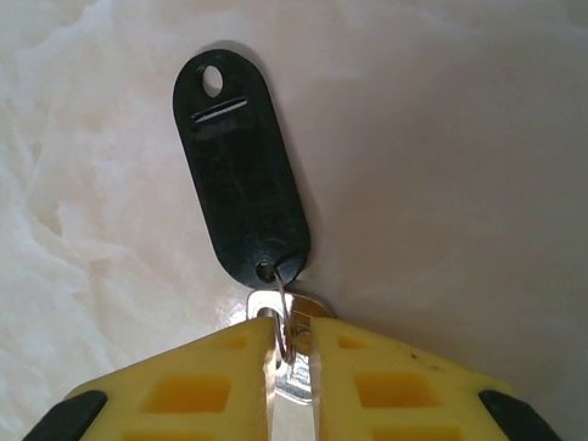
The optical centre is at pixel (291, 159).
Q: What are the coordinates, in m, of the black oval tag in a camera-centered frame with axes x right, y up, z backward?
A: -0.010, -0.003, -0.095
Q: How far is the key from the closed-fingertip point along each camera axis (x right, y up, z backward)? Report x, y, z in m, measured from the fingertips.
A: 0.000, -0.008, -0.005
